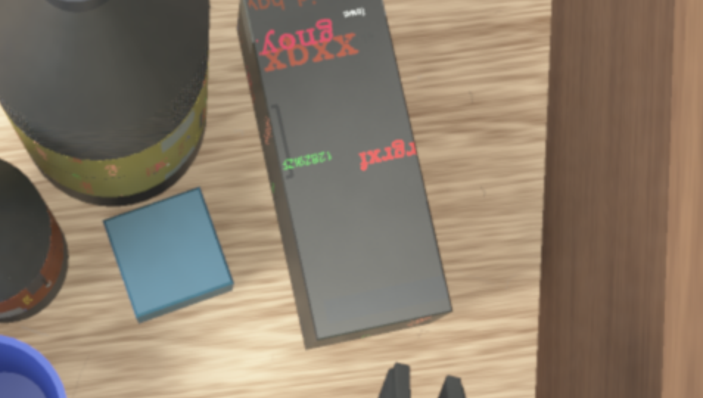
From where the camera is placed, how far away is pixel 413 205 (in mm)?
855

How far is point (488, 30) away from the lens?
0.960 meters

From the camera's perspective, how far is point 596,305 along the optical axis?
80.7cm

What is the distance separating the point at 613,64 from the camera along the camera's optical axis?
2.631 ft

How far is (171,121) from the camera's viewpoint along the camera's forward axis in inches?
29.90

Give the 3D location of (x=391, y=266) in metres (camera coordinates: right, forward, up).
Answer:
(0.017, 0.852, -0.029)

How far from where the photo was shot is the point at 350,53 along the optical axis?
2.826 feet

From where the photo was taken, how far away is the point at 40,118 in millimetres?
703

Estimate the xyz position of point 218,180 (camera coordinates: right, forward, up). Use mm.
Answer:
(-63, 941, 9)

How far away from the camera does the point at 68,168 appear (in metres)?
0.818

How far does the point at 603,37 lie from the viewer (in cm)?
82.7

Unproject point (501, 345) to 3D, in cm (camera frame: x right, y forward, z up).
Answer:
(7.0, 94.1, -6.9)
